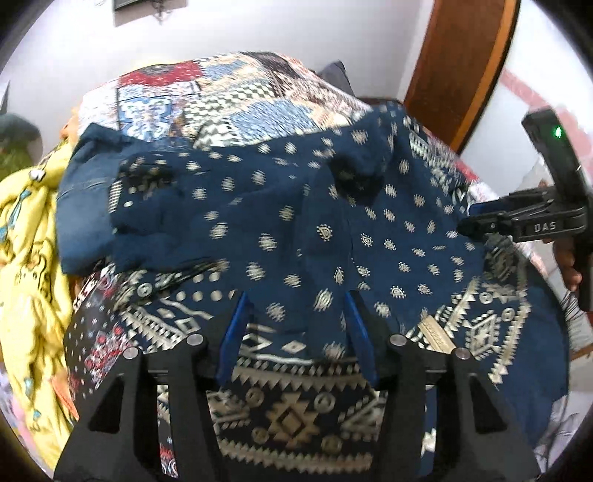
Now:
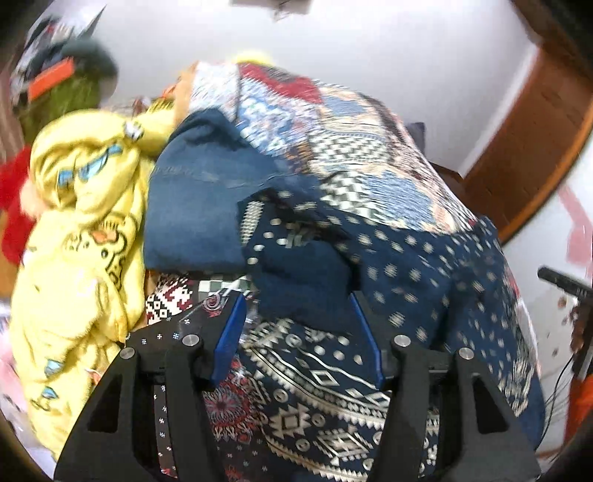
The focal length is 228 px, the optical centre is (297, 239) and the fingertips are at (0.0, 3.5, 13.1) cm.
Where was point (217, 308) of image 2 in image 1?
[109, 285]
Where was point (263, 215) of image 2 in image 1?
[123, 190]
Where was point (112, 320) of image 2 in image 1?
[49, 327]
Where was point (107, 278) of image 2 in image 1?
[39, 293]
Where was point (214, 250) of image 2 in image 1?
[98, 237]
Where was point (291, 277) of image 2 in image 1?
[137, 230]
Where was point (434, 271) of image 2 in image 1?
[295, 167]
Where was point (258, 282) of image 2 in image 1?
[115, 247]
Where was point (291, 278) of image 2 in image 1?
[137, 231]
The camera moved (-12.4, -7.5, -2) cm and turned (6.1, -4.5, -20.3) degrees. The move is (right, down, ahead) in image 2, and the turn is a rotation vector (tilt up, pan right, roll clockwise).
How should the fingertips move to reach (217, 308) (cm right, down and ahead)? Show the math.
In image 1: (109, 285)
Lens distortion: too large to triangulate
Depth by eye ≈ 21.6 cm
Right of the camera ≈ -8.1 cm
Down from the camera ≈ 7.1 cm
Offset = (right, down, depth) - fingertips = (-8.1, 7.1, 21.6) - (0.0, 3.5, 13.1) = (-8.1, 3.6, 8.5) cm
If I closed now, would that point be between the fingertips? no
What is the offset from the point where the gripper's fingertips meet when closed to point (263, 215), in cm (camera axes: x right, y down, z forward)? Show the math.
In image 1: (123, 190)
Lens distortion: too large to triangulate
Depth by eye ≈ 25.7 cm
Right of the camera = (x - centre x) × depth / focal length = (263 - 297) × 25.7 / 228 = -3.8 cm
Down from the camera = (y - centre y) × depth / focal length = (215 - 239) × 25.7 / 228 = -2.7 cm
Offset = (right, down, depth) - fingertips = (-3.8, -2.7, 25.7) - (0.0, 3.5, 13.1) = (-3.8, -6.2, 12.6) cm
If I closed now, would that point be between the fingertips? no
